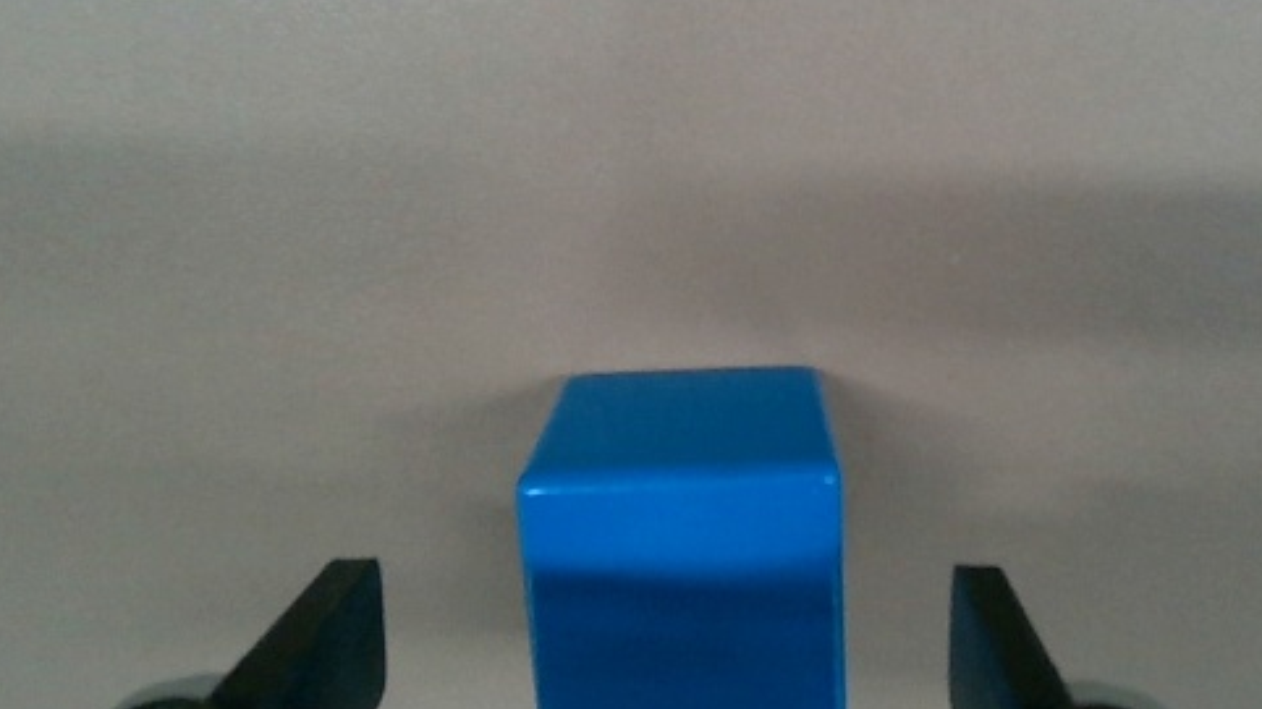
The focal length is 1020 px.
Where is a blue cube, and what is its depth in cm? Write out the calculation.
Pixel: (682, 561)
Edge pixels: (524, 565), (840, 553)
Size in the image = sqrt((840 - 524)**2 + (565 - 553)**2) = 316 px
Physical size ~ 5.0 cm
Depth = focal length * physical size / size in the image = 1020 * 5.0 / 316 = 16.1 cm
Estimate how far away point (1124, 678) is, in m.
0.218
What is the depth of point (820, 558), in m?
0.160
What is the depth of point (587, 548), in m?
0.160
